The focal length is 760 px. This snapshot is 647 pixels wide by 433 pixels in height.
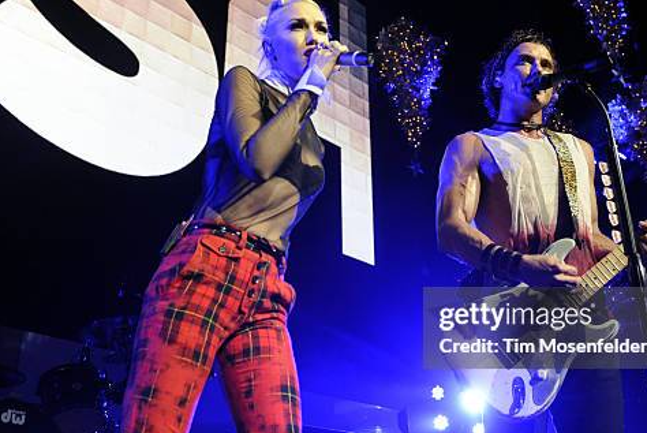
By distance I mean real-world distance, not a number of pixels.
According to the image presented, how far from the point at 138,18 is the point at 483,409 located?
267 centimetres

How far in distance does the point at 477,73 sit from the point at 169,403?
465 centimetres

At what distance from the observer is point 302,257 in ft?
15.1

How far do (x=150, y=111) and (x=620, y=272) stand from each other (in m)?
2.39

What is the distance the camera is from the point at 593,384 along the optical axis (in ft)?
7.45

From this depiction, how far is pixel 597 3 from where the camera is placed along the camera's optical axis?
474cm

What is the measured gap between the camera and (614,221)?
2.73 meters

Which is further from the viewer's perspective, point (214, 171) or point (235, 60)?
point (235, 60)

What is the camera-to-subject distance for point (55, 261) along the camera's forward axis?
3.78m

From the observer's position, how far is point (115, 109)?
12.3 ft

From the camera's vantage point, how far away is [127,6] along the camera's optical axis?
3927 mm

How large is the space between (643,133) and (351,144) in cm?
182

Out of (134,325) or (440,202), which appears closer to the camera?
(440,202)

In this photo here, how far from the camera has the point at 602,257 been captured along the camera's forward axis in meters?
2.61

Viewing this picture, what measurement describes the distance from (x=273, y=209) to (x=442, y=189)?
0.94 m

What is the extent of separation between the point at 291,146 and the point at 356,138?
3034mm

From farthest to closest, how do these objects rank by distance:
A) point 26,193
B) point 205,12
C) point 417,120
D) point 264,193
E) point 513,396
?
point 417,120 > point 205,12 > point 26,193 > point 513,396 > point 264,193

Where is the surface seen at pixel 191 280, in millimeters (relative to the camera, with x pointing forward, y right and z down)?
(1755, -301, 147)

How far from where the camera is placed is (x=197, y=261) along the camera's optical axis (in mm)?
1774

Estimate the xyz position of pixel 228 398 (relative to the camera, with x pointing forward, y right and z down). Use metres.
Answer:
(1.80, -0.22, 0.43)

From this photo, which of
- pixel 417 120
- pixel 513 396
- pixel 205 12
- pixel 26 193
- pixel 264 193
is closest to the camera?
pixel 264 193

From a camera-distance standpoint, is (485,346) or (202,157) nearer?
(485,346)

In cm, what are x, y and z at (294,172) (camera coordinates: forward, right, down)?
(203, -8, -12)
